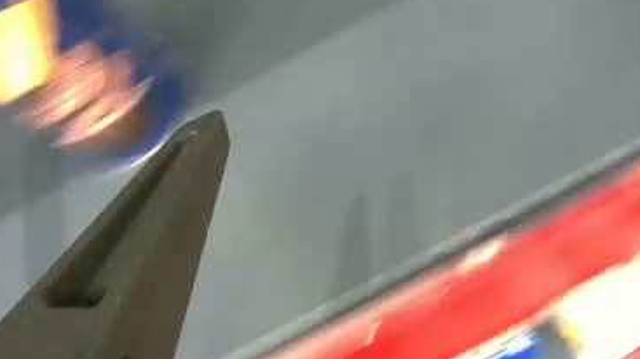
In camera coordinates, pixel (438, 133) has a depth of 247mm.
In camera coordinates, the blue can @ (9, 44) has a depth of 242mm.
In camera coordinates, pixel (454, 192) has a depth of 229mm.
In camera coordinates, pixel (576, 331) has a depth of 552mm.
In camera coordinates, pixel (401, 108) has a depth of 261mm.
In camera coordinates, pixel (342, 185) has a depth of 254mm.
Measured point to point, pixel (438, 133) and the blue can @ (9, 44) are 175mm apart.
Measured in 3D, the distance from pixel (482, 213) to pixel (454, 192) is 16mm.
